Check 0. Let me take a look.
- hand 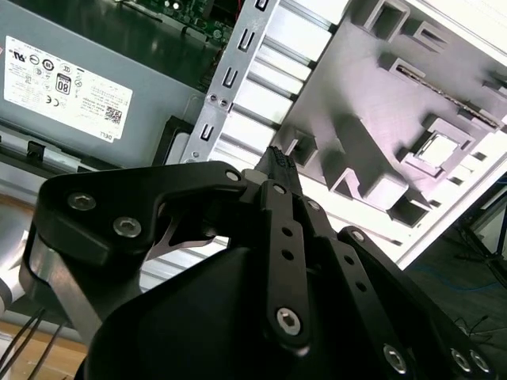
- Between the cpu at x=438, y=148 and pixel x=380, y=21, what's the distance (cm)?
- Just about 16.2 centimeters.
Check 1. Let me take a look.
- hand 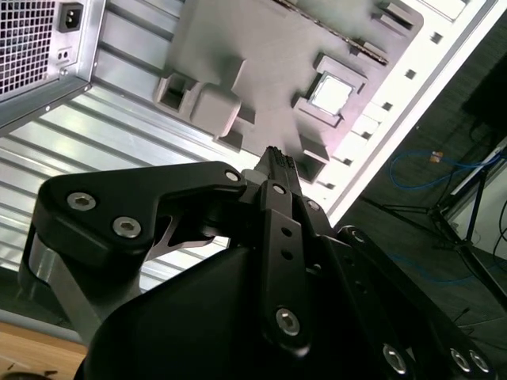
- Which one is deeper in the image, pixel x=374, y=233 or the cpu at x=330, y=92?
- Pixel x=374, y=233, I'd say.
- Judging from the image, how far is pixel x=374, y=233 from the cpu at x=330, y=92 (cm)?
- Just about 134.6 centimeters.
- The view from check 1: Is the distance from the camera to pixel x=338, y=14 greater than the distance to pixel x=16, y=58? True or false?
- True
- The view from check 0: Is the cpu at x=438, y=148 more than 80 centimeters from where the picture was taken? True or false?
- False
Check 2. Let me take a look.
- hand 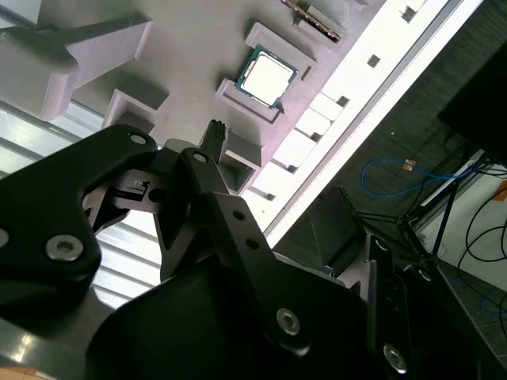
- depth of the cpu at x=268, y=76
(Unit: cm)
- The camera is 24.6 centimeters from the cpu at x=268, y=76.
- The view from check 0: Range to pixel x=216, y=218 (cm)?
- About 11.5 centimeters from the camera.
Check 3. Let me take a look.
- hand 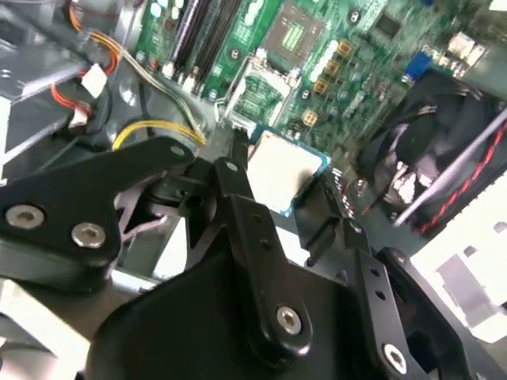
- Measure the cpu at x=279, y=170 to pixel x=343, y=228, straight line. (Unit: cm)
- About 4.2 centimeters, straight-line.
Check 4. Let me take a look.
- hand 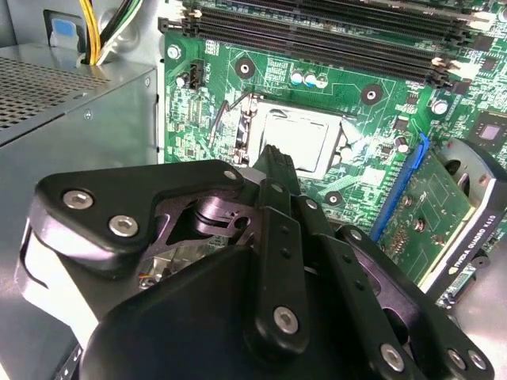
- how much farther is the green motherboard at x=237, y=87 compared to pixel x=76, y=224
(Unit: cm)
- Around 12.7 centimeters, I think.
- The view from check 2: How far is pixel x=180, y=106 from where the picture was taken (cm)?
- Roughly 27.4 centimeters.
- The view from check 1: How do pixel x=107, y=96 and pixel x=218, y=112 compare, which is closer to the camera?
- Pixel x=218, y=112 is in front.
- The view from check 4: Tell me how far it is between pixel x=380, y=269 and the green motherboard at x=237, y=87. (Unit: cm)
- Around 13.4 centimeters.
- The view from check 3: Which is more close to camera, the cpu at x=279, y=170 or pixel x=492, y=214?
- The cpu at x=279, y=170 is closer to the camera.
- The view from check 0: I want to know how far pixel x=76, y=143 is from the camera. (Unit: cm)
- 21.9 centimeters.
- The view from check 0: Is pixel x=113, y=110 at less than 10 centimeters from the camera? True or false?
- False
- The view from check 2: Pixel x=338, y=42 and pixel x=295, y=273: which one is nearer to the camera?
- Pixel x=295, y=273, it seems.
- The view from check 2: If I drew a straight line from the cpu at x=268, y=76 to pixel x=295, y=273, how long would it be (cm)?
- Just about 19.3 centimeters.
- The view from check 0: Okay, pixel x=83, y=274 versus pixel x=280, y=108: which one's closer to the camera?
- Pixel x=83, y=274 is nearer the lens.
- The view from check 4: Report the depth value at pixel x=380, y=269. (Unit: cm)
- The camera is 10.7 centimeters from pixel x=380, y=269.
